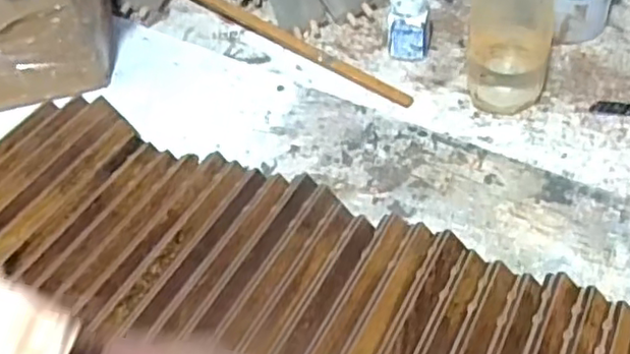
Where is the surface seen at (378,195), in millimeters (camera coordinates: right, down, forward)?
(54, 16, 554)

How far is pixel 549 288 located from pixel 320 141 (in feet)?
0.85

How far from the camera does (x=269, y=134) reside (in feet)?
2.04

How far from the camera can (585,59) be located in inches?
26.56

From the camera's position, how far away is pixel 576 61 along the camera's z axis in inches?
26.54

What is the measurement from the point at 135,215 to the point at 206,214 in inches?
2.14

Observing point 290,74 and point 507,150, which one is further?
point 290,74

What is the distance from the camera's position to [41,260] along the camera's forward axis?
0.50 m

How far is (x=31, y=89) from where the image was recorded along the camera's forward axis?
0.67 m

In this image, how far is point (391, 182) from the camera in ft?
1.85

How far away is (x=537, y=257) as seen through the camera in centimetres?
49.4

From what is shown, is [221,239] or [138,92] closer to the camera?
[221,239]

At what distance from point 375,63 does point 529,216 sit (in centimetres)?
26.0

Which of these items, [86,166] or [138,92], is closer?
[86,166]

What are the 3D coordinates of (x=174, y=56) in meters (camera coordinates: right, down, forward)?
(-0.149, -0.129, 0.718)

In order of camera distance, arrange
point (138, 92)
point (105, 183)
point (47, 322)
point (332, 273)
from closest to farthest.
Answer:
point (47, 322)
point (332, 273)
point (105, 183)
point (138, 92)

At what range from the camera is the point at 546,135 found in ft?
1.98

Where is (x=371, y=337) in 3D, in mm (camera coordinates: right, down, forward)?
(37, 104, 424)

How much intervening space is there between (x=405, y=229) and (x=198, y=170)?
175mm

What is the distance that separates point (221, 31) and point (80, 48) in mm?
171

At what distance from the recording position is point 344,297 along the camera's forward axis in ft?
1.47

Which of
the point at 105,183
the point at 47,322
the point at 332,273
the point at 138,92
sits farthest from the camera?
the point at 138,92

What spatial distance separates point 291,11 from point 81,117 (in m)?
0.27
